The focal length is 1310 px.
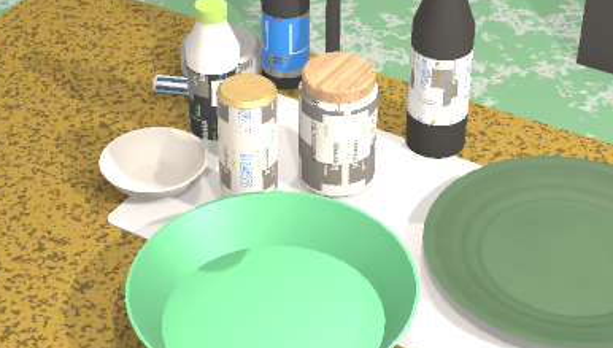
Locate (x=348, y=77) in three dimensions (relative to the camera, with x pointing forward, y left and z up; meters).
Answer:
(1.181, -0.038, 0.087)

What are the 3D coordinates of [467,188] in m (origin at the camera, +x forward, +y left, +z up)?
(1.226, -0.151, -0.014)

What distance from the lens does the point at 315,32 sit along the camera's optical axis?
2.77m

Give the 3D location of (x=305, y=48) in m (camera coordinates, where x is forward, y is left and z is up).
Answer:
(1.366, 0.001, 0.131)

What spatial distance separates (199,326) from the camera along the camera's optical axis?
110.0cm

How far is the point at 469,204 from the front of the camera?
1.21 metres

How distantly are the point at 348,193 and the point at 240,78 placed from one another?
15.9 centimetres

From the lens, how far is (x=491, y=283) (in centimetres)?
113.8

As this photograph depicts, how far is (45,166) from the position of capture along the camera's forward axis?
1.28 metres

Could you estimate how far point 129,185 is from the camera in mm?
1248

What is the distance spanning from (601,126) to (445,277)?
1.46 metres

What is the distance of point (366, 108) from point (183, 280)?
0.730 ft

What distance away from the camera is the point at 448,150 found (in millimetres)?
1285

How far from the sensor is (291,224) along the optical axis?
1.18 meters

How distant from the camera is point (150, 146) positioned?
1.28 meters
